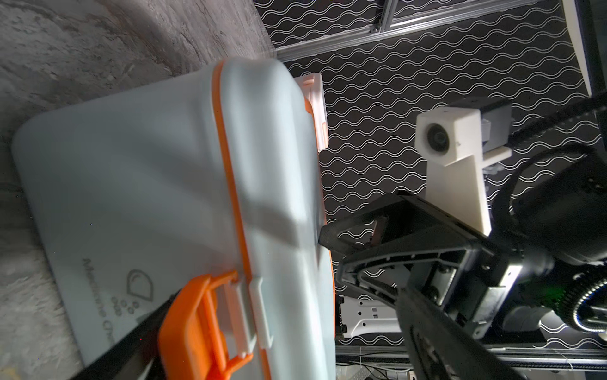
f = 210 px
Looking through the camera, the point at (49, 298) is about 12.4 cm away.
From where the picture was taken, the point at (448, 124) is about 13.3 cm away.
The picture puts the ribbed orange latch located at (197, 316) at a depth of 7.2 cm.
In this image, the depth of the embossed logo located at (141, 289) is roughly 11.2 cm.
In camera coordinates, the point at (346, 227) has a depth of 17.9 cm.
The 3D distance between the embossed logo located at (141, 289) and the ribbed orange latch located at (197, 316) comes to 6.4 cm.
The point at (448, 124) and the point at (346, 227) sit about 9.9 cm from each other.
